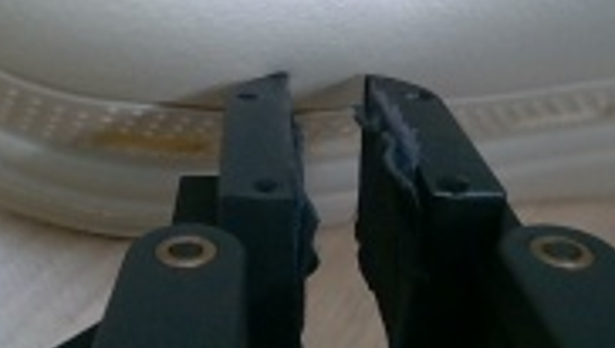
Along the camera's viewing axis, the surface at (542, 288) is 7.1 cm out.
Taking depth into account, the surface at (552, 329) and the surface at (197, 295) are 3.1 cm apart.
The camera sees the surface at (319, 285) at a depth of 14.8 cm.
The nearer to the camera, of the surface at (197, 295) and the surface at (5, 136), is the surface at (197, 295).
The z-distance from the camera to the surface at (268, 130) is 9.0 cm.
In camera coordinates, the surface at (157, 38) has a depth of 9.9 cm.
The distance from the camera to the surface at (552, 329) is 6.5 cm.
